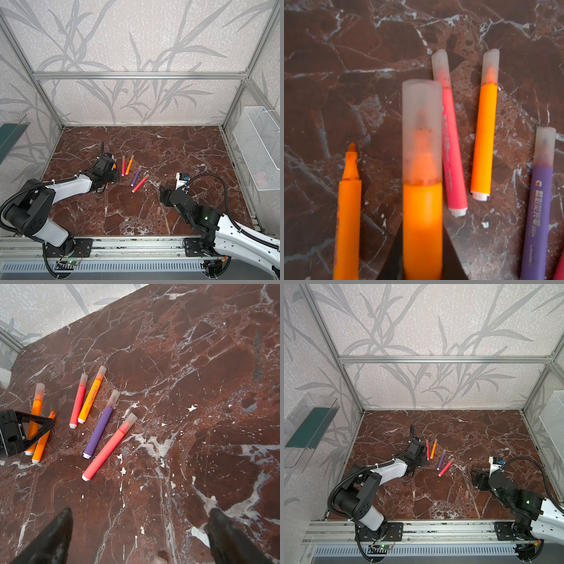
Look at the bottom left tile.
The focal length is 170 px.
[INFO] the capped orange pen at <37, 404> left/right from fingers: left 19.4 cm
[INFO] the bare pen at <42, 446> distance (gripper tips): 35.3 cm
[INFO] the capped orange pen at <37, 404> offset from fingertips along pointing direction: 25.6 cm
